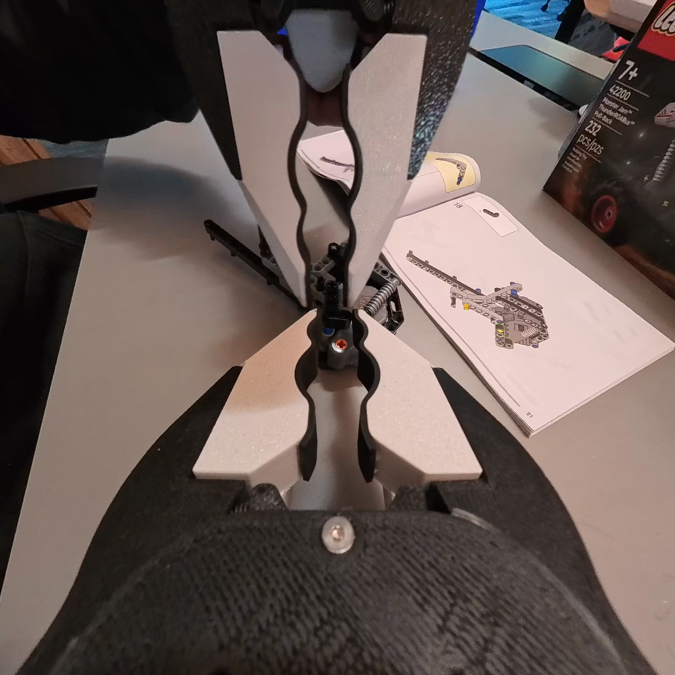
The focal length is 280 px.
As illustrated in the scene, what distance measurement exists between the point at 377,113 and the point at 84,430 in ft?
0.734

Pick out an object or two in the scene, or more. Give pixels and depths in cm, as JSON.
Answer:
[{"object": "black pin", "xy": [332, 292], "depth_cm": 16.2}, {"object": "grey-and-black Lego chassis", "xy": [338, 350], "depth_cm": 15.8}, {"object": "counter", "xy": [146, 365], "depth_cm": 19.0}]

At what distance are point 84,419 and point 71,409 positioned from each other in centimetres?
1.3

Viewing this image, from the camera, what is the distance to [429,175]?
25.7cm

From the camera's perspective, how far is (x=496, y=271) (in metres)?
0.226

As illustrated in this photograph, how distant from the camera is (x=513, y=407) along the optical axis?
0.549 ft

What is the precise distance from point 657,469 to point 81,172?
63.8cm

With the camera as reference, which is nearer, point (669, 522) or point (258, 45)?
point (258, 45)

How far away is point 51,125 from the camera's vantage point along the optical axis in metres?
0.225

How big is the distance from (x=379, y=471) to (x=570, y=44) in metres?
3.076

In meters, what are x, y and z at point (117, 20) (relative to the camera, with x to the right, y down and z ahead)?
(-0.131, -0.189, 0.169)

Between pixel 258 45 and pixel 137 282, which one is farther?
pixel 137 282

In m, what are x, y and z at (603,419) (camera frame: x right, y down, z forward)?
(0.154, 0.048, 0.164)

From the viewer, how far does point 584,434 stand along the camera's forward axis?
0.160 m

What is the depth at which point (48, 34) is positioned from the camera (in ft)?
0.579

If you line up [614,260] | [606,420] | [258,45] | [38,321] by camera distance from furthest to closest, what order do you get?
[614,260] → [38,321] → [606,420] → [258,45]

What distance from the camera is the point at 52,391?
18.2 cm

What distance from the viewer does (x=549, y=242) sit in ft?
0.792
